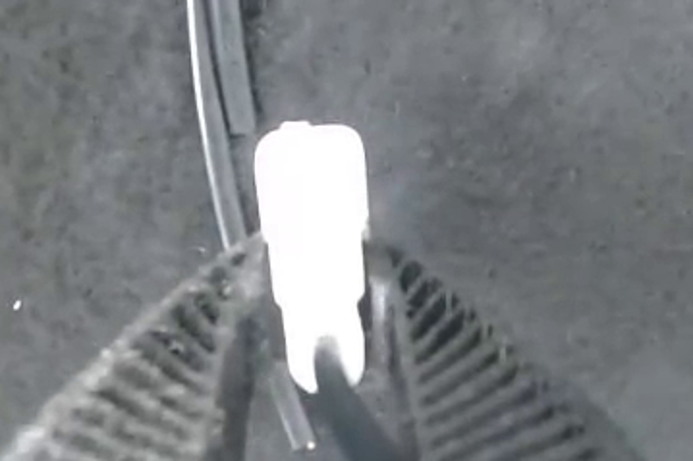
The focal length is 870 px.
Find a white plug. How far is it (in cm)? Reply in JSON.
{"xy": [307, 166], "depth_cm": 12.0}
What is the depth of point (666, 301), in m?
0.16
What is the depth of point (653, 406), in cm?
16.6
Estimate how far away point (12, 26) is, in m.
0.15
